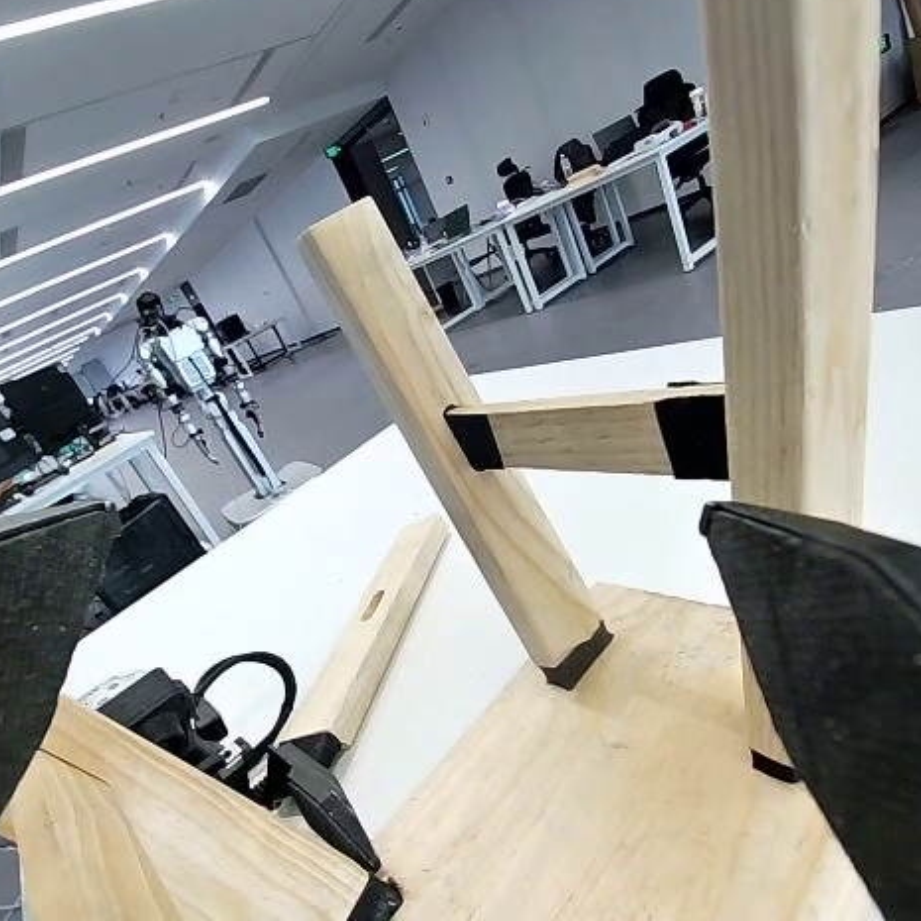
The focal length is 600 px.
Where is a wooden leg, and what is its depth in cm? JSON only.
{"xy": [793, 60], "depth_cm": 10.5}
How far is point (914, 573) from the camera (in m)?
0.061
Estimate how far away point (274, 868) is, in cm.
19.5
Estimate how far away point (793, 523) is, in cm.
7.7
